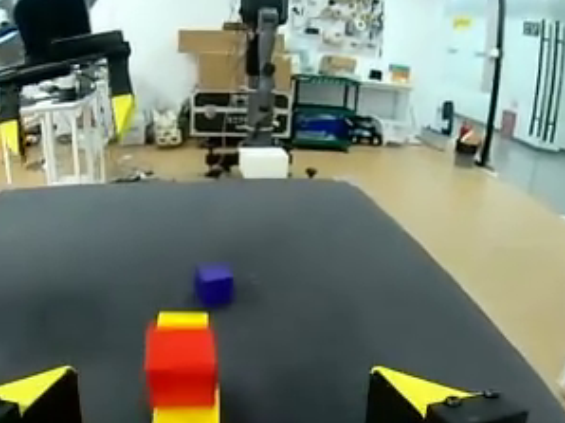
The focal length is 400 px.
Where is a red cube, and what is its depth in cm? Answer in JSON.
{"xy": [181, 355], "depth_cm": 16.7}
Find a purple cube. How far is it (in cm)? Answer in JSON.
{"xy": [215, 279], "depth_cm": 38.5}
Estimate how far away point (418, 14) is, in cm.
402.4
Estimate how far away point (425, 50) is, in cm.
422.3
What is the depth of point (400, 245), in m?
0.521
